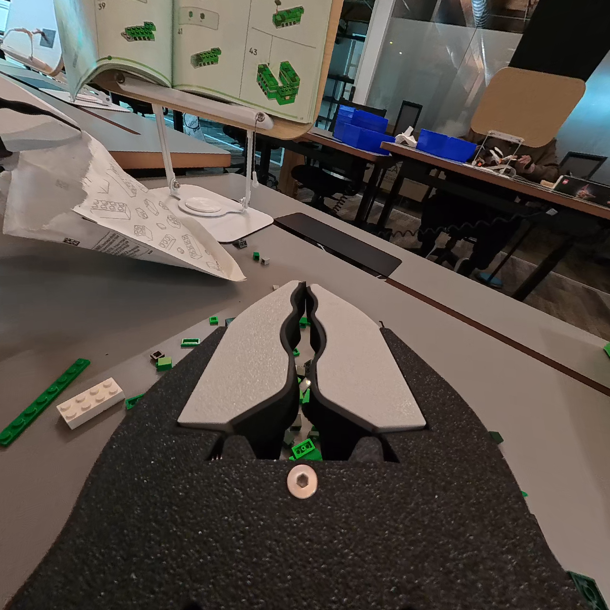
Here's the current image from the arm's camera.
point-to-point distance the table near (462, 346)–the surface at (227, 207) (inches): 18.0
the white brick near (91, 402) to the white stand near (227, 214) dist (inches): 15.0
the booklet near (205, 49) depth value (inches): 12.8
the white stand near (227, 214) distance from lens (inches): 18.7
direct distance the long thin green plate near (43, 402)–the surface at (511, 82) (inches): 67.7
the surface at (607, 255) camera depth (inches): 108.6
